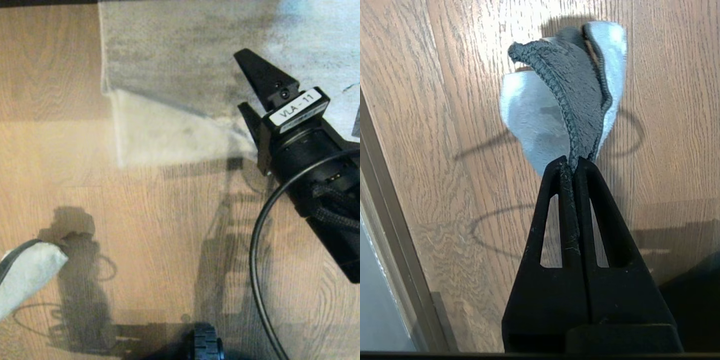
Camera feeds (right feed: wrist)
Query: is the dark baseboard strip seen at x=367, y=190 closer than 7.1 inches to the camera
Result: no
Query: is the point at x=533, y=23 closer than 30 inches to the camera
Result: yes
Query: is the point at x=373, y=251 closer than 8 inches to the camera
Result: no
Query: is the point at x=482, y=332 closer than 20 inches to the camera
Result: no
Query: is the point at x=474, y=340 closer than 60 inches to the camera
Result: yes
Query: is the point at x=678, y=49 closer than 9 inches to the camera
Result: no
